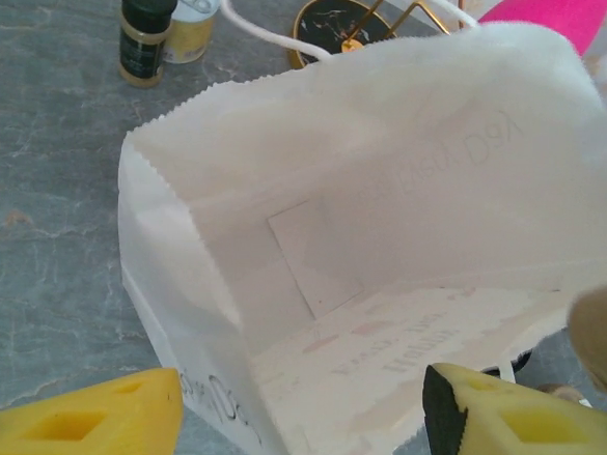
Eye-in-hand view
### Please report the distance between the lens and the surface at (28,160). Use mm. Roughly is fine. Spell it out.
Three hundred thirty-one millimetres

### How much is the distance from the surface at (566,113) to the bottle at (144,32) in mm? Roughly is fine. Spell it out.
Two hundred ninety-five millimetres

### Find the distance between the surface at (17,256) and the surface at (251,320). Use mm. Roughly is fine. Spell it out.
One hundred ninety-three millimetres

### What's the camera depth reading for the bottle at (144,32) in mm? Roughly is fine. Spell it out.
Three hundred eighteen millimetres

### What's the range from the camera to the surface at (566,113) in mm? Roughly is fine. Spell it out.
One hundred ninety-eight millimetres

